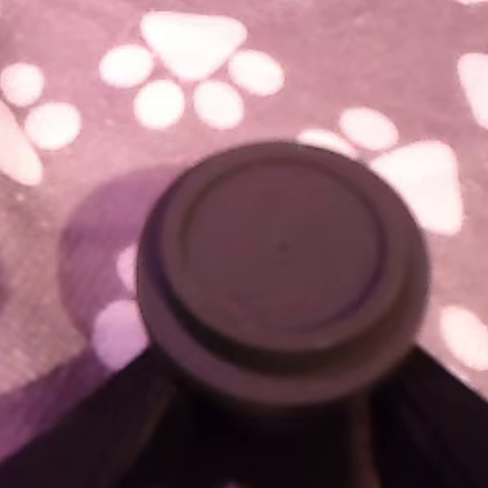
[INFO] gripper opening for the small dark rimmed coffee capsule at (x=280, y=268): 0.034 metres
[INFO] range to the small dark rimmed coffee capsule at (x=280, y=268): 0.095 metres
